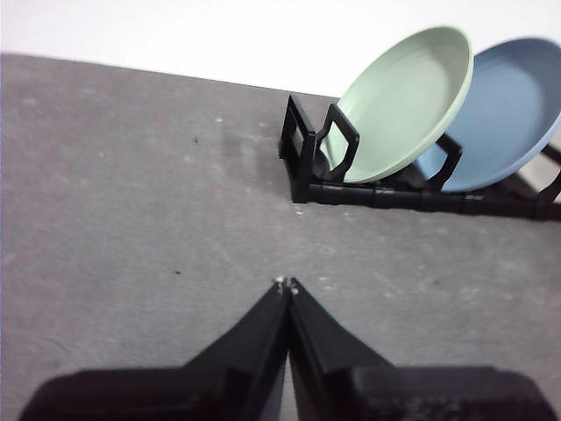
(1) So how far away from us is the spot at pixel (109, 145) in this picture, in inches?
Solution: 18.2 inches
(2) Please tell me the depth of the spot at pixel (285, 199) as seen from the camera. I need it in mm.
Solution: 435 millimetres
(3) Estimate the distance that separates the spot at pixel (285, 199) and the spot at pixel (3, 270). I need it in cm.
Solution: 25.7 centimetres
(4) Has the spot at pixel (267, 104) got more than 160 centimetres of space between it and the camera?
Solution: nope
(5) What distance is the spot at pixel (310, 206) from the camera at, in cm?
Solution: 43.2 centimetres
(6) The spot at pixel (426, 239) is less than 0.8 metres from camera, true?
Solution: yep
